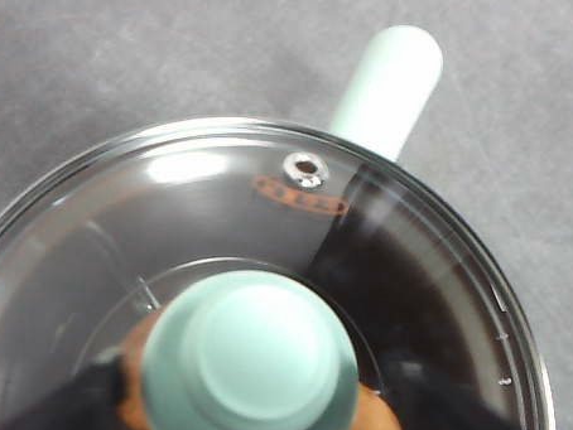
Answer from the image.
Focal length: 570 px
How much distance separates the camera from the knob at (248,376), in cm? A rough figure will do. Spell it out.
Eleven centimetres.

As seen in the photo, which lies farther from the camera: the lid at (221,308) or the spot at pixel (25,382)?
The spot at pixel (25,382).

The spot at pixel (253,368) is it farther from camera than the spot at pixel (15,53)? (yes/no)
No.

